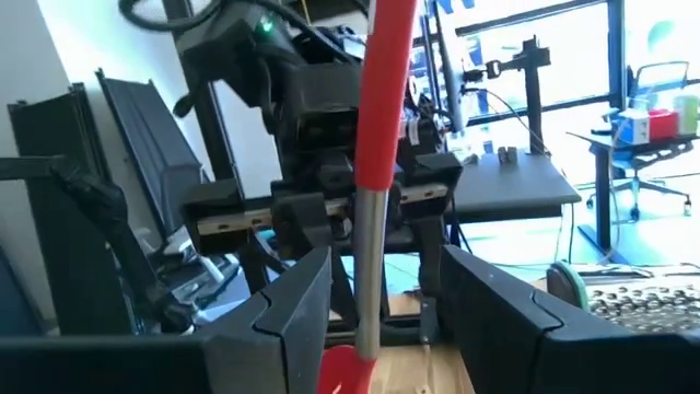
Which is nearest the camera out of the spot at x=18, y=39 and the spot at x=471, y=82?
=> The spot at x=471, y=82.
Looking at this photo, is the spot at x=587, y=282 or the spot at x=55, y=240 farther from where the picture was taken?
=> The spot at x=55, y=240.
Compute the depth of the spot at x=149, y=246 in camera coordinates. No need to be exact.
=> 8 feet.
Camera-to-spot at x=649, y=239 range? No need to be exact.
=> 8 feet.
